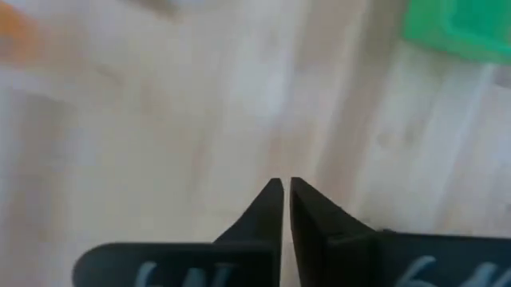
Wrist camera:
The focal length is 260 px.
> The orange bottle at (18, 34) - right of the hand or not? (Y/N)
N
> How far is it, along the gripper's heading, from the fingertips to the orange bottle at (18, 34)? (in mm)
74
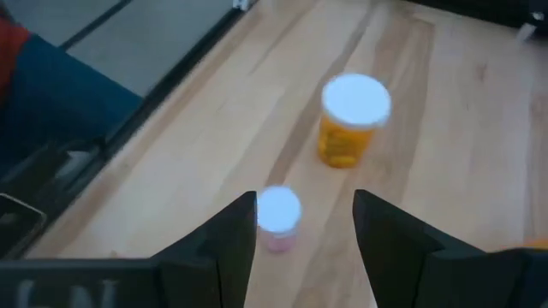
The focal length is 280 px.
> The white cap at (354, 94) - right of the hand or not? (Y/N)
Y
> How far is it, along the gripper's heading, from the fingertips to the white cap at (354, 94)? (in mm)
85
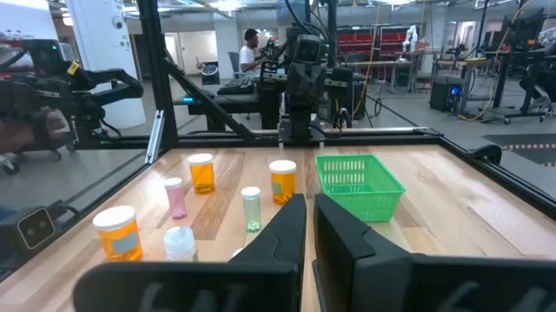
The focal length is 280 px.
> The green bin at (360, 183) - right of the hand or not? (Y/N)
Y
> How far is it, along the gripper's heading, from the fingertips to the green bin at (360, 183)? (in mm)
383
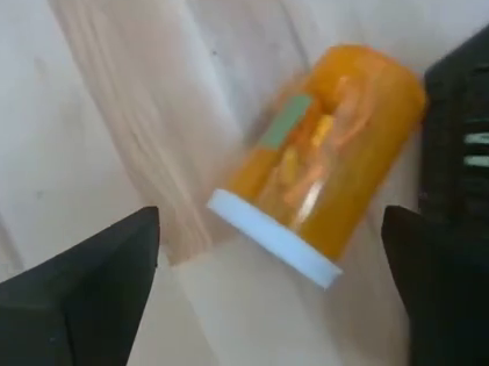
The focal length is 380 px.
> How far is it, along the gripper's heading, from the fingertips to the orange bottle at (294, 198)? (in mm)
7
